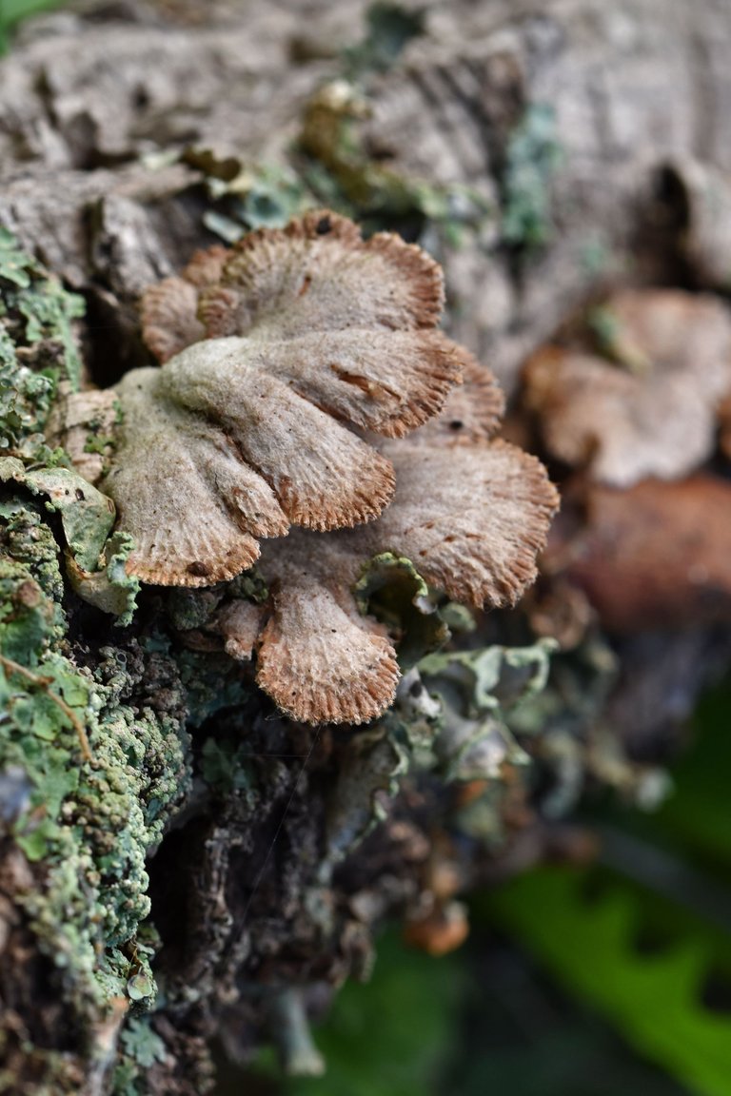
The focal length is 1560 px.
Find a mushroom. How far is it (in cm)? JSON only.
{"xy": [319, 454], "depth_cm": 12.4}
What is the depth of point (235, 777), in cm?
13.5
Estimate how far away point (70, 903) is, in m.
0.11
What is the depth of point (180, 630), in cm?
12.9
